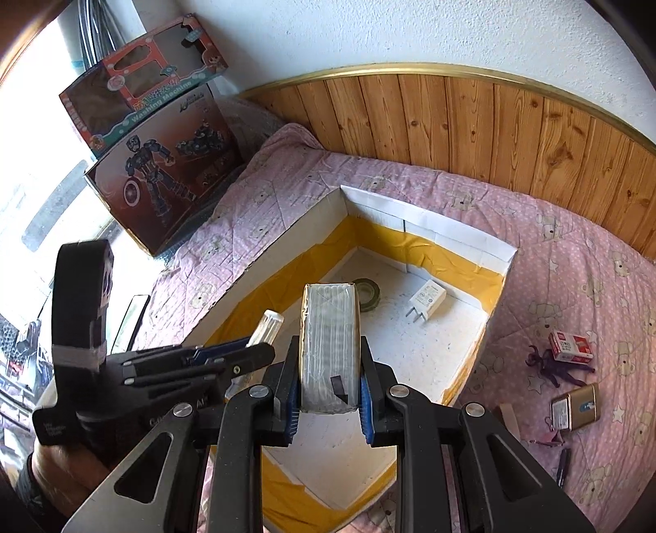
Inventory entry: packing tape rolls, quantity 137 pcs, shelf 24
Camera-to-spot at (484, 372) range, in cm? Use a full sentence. The spot at (484, 372) lies at roughly 23.5 cm from the camera.
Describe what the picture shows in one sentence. A black gripper holds a pale wrapped pack above an open white box lined with yellow tape, on a pink quilted cover with small items scattered around it.
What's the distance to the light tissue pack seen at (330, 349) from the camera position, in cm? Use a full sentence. The light tissue pack seen at (330, 349) sits 9.4 cm from the camera.
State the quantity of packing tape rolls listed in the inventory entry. 137 pcs
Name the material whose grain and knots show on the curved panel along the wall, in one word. Wood
